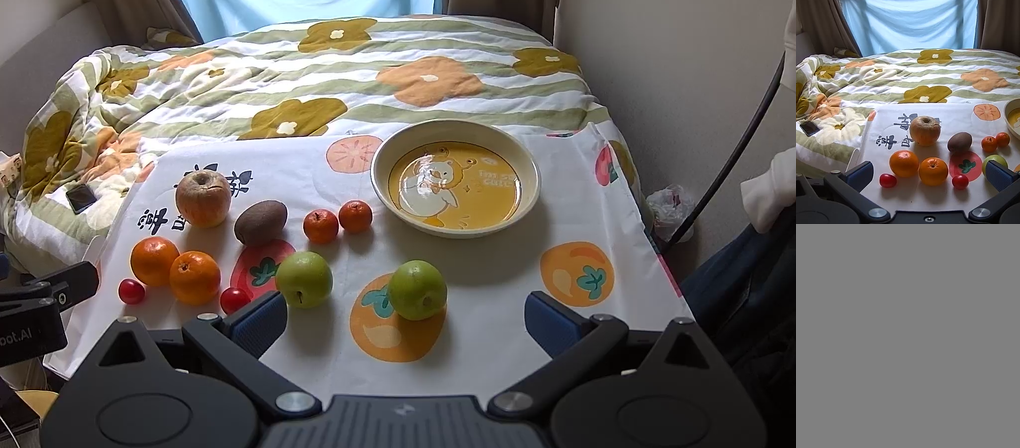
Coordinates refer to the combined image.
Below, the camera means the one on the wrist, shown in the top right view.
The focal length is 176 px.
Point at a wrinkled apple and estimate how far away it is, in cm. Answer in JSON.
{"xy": [925, 130], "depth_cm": 39.4}
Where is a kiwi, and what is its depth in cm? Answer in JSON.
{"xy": [959, 141], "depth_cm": 39.2}
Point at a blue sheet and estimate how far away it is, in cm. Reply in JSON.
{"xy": [909, 18], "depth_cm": 148.0}
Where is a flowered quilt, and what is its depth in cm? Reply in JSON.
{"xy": [909, 77], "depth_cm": 111.9}
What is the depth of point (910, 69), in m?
1.19
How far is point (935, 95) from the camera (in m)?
0.92
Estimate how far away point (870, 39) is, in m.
1.59
